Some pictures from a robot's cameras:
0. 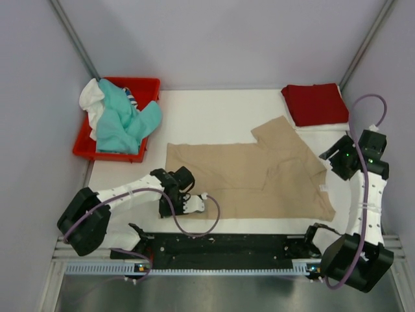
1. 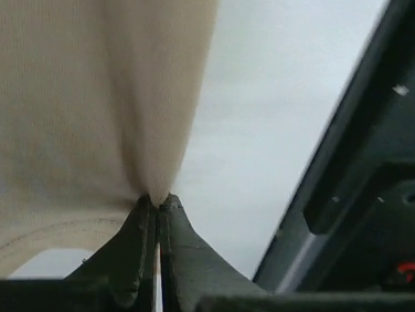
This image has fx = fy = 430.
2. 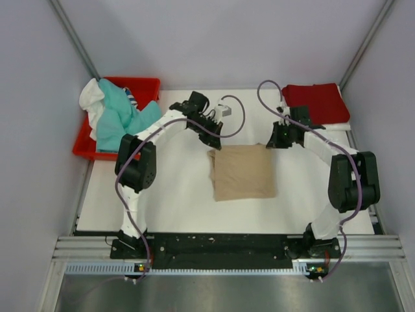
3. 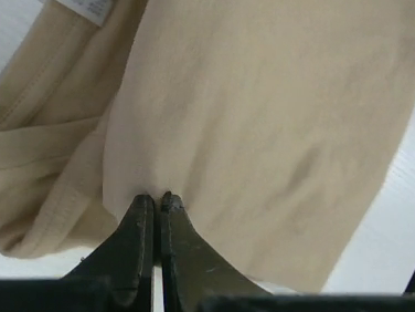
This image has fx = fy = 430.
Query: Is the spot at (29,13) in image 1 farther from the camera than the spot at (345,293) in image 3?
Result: yep
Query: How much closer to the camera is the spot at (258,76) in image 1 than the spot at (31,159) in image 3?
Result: 0.062 m
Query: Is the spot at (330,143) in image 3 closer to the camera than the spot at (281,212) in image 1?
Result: nope
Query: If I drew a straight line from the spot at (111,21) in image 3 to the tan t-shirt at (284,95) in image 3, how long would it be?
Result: 0.109 m
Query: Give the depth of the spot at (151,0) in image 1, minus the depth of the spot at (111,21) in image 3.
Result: -0.101 m
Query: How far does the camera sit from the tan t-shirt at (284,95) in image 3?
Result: 0.256 m
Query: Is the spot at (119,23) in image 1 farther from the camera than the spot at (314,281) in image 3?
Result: nope
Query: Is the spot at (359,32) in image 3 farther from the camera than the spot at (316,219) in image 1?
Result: yep
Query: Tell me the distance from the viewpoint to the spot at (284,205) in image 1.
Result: 0.182 m
